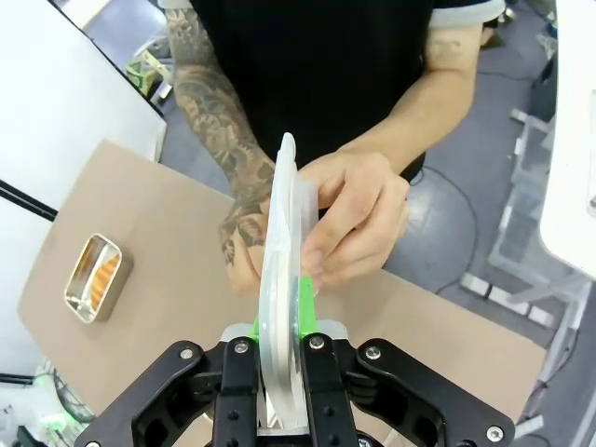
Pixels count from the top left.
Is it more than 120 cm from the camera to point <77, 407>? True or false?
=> false
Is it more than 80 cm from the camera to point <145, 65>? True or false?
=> true
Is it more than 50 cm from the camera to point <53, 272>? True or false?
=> true
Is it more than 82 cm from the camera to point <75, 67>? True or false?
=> true
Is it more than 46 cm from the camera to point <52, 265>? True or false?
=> true
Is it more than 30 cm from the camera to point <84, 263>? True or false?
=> true
